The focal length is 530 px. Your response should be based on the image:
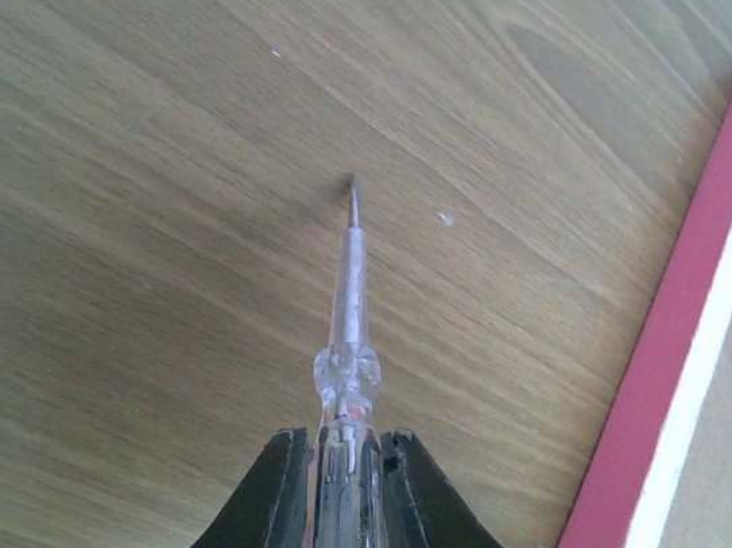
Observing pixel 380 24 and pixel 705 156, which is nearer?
pixel 380 24

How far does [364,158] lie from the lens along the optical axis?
145mm

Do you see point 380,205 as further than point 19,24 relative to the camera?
Yes

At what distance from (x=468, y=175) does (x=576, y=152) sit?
0.164 ft

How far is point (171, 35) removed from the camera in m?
0.12

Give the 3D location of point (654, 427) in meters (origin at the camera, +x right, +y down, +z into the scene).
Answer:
(0.090, 0.048, 0.167)

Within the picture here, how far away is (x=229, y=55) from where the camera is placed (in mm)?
130

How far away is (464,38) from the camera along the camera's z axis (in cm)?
16.8

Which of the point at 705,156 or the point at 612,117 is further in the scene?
the point at 705,156

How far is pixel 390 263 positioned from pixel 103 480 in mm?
86

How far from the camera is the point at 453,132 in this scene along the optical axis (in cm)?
16.1

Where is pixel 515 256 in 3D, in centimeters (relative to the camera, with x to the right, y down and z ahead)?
(4.7, -0.5, 16.8)

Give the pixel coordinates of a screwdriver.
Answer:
[348, 337]

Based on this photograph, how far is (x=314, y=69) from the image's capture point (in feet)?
0.46

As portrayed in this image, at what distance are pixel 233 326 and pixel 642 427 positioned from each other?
133mm

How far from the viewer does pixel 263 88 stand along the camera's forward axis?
13.4 centimetres

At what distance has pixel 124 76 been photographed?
0.12 meters

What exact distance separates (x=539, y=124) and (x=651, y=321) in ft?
0.27
